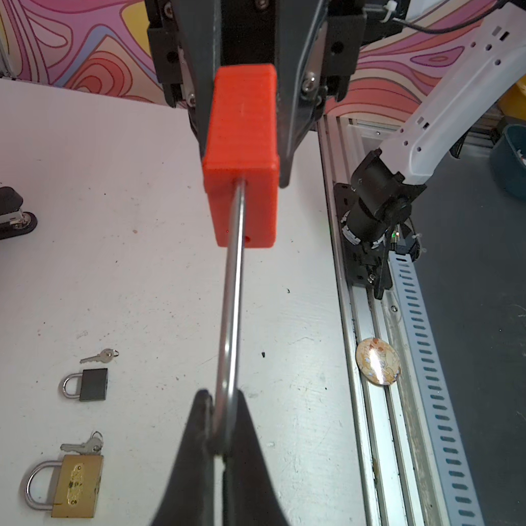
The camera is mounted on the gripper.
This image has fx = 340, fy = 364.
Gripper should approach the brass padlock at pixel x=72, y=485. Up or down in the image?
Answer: down
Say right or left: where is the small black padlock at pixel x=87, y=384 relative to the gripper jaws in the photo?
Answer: left
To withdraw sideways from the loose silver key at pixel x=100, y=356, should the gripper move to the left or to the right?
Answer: right
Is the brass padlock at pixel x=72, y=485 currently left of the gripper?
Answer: yep
